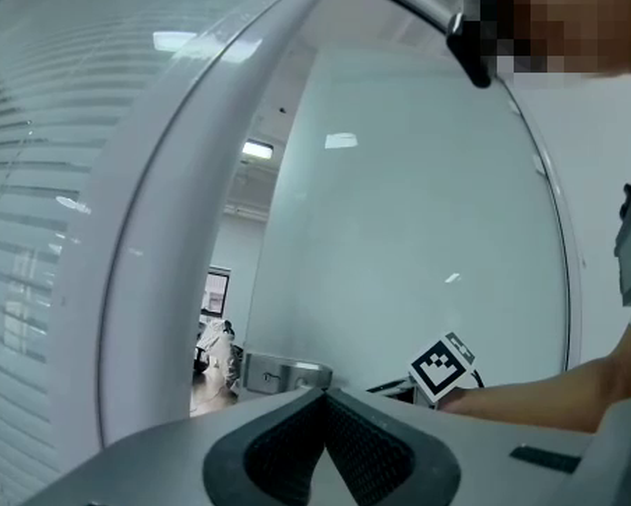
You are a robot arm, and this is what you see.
Is it more than 110 centimetres from the camera to pixel column 508, row 214? Answer yes or no.
No

Quick check: how far is pixel column 415, row 378 from pixel column 448, row 400?
Measured in 3D, the distance from pixel column 415, row 378 to pixel column 448, row 400 is 6.5 centimetres.

Estimate the real-world distance between pixel column 200, row 120 and pixel column 432, row 215.
The estimated distance from pixel column 432, row 215 to pixel column 200, row 120 is 64.7 centimetres.

